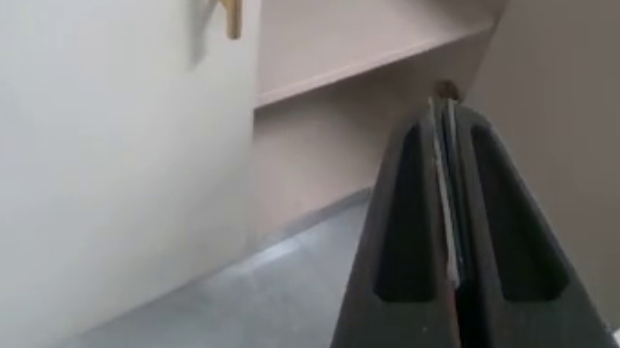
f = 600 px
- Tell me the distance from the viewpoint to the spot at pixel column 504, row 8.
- That's 75.4 cm.
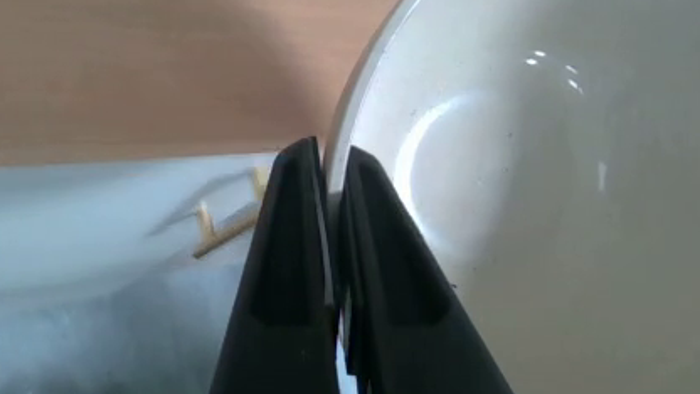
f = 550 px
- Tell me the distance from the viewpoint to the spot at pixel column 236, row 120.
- That's 20.7 cm.
